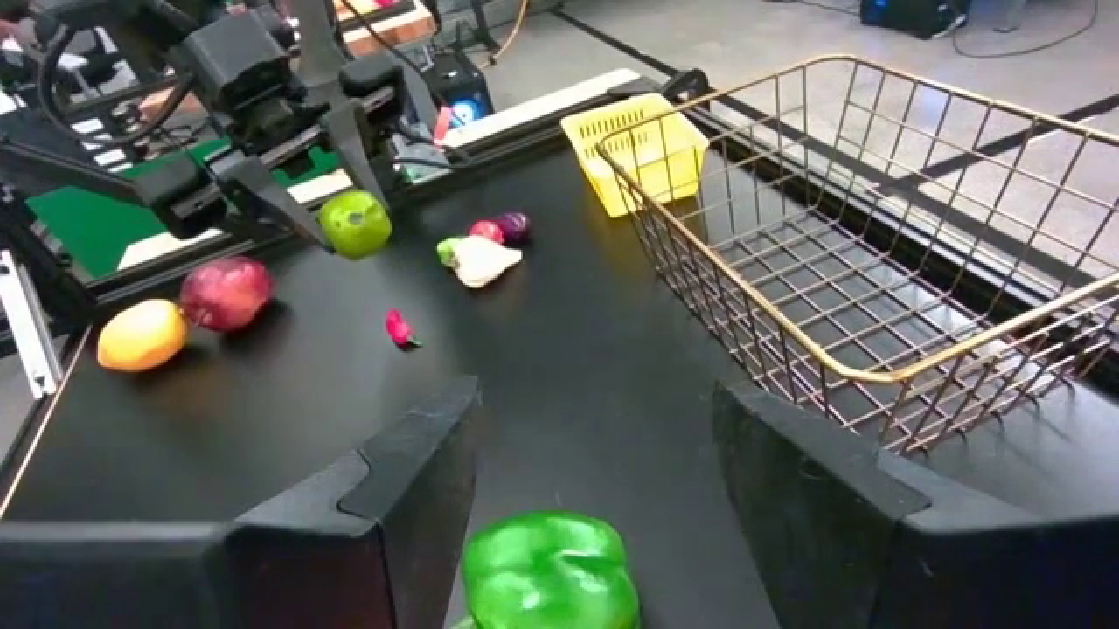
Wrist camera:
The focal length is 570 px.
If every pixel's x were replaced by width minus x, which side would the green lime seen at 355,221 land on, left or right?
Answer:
right
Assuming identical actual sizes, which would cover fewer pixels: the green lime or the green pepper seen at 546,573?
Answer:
the green lime
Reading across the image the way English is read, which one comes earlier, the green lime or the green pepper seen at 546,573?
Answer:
the green lime
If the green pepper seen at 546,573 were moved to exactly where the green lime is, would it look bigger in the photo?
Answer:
no
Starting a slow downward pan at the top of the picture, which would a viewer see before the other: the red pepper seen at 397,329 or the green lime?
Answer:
the green lime
